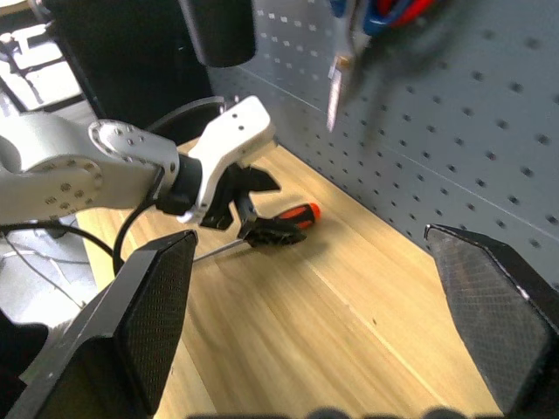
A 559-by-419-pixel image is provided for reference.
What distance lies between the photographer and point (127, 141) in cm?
26.2

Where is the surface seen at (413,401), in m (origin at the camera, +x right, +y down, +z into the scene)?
(0.100, 0.140, 0.247)

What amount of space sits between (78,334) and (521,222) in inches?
11.75

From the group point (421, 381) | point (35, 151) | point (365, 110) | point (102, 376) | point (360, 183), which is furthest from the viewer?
point (360, 183)

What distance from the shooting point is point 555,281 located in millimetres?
262

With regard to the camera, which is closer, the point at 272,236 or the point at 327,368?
the point at 327,368

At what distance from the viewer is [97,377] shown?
60 millimetres

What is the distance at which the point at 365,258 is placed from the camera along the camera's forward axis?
342mm

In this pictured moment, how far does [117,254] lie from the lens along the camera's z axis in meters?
0.301

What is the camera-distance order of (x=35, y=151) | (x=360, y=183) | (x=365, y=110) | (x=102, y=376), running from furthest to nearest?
(x=360, y=183)
(x=365, y=110)
(x=35, y=151)
(x=102, y=376)

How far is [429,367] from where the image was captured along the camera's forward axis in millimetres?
261

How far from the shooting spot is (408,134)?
0.307 metres

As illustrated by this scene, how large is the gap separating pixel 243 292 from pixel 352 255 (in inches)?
4.56

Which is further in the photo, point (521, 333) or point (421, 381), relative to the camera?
point (421, 381)

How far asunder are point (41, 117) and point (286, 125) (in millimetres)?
320

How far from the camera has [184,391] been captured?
10.87 inches

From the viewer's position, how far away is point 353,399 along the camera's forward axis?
25.4 centimetres

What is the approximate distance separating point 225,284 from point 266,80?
286 mm

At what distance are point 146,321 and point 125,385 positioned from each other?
0.012 metres

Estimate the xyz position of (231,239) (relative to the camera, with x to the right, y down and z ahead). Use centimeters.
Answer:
(-5.0, 3.3, 38.8)

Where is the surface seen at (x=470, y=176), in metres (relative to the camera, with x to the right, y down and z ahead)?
(0.158, -0.027, 0.275)

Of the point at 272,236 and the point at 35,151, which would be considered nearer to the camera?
the point at 35,151

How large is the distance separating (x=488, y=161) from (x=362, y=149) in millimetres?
141
